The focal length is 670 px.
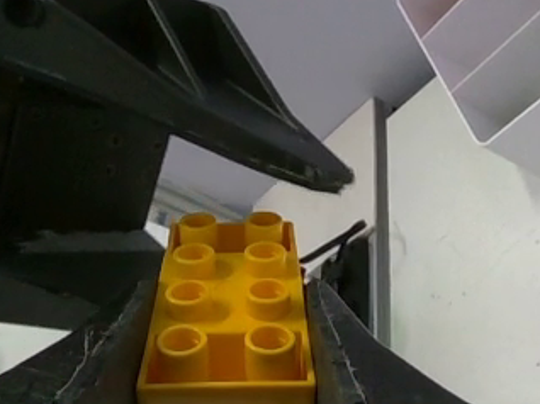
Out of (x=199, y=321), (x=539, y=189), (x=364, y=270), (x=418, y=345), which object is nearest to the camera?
(x=199, y=321)

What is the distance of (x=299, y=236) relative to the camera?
0.828 metres

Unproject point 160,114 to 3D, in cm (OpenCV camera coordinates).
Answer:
(-2.4, -1.9, 14.8)

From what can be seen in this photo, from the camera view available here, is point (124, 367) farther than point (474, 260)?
No

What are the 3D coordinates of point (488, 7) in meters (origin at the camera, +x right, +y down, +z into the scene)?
(0.165, -0.147, 0.507)

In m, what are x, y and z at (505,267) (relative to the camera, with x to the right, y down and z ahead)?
(0.180, 0.050, 0.514)

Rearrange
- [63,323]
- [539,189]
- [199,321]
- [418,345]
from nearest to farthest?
[199,321] → [63,323] → [539,189] → [418,345]

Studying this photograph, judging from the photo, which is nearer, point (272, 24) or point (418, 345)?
point (418, 345)

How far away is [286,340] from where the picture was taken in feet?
0.411

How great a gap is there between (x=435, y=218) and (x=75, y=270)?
0.480 metres

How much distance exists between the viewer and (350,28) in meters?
0.734

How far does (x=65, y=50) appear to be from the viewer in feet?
0.483

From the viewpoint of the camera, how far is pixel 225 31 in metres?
0.190

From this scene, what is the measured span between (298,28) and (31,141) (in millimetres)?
591

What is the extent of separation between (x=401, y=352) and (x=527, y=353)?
0.136 m

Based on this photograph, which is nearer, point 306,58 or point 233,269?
point 233,269

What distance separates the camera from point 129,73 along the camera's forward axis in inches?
5.81

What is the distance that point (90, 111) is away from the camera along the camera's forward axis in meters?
0.193

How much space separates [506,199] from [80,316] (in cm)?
44.8

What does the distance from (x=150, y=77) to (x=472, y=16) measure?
0.424 meters

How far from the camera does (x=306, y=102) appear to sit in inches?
32.62

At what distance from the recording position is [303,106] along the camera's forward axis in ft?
2.728

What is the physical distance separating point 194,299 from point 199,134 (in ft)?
0.122
